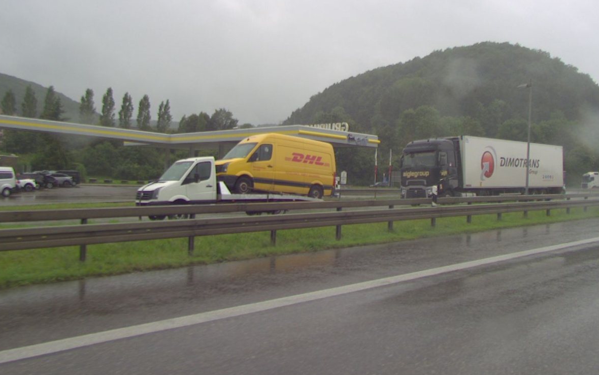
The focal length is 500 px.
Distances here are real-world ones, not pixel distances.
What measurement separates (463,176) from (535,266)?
2074cm

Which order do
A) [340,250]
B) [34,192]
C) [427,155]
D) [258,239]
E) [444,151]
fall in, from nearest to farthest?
[340,250] < [258,239] < [444,151] < [427,155] < [34,192]

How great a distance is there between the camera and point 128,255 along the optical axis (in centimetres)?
880

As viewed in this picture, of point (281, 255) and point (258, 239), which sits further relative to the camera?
point (258, 239)

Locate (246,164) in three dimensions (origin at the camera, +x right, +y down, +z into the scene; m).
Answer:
(-2.00, -0.83, 18.93)

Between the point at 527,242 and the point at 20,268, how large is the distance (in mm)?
10652

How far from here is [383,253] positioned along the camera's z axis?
1004cm

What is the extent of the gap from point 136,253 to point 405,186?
20631mm

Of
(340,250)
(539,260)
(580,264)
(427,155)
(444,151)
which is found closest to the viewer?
(580,264)

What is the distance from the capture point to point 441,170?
89.4 ft

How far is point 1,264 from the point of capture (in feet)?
24.3

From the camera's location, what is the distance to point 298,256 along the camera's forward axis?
31.6 feet

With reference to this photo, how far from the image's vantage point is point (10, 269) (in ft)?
23.5

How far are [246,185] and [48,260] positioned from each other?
10.2 metres

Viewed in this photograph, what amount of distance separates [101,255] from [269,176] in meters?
10.3

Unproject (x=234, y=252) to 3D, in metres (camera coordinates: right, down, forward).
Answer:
(-1.21, 1.16, 9.37)

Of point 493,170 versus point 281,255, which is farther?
point 493,170

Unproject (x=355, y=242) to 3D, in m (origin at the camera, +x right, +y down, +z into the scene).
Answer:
(1.24, 1.19, 11.35)

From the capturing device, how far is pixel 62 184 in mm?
59305

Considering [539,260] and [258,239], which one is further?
[258,239]

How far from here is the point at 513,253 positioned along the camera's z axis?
1017 centimetres

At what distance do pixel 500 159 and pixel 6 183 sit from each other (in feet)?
120

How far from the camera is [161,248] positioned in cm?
1084
